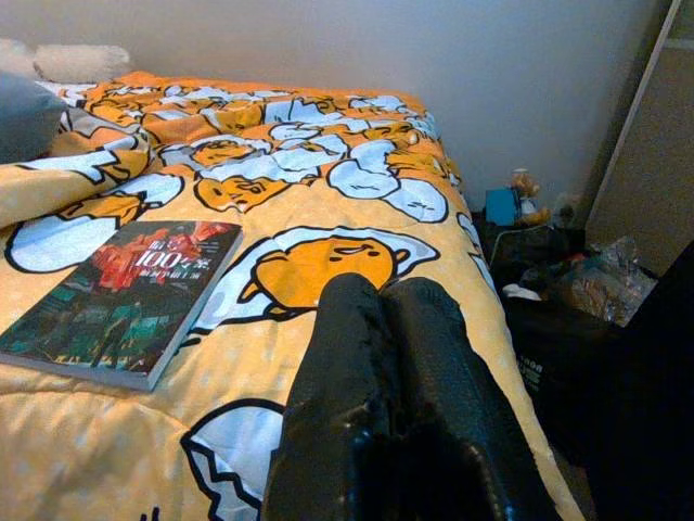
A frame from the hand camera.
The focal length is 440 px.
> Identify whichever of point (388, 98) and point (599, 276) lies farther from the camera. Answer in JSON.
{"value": "point (388, 98)"}
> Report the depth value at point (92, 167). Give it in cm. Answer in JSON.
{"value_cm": 58.3}
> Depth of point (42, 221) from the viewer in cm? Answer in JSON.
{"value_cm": 52.9}
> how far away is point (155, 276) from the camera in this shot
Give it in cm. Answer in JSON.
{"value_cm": 42.7}
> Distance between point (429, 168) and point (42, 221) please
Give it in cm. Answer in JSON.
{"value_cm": 56.7}
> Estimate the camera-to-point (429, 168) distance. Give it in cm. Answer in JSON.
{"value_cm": 76.1}
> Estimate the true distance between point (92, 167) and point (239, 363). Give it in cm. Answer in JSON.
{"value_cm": 39.4}
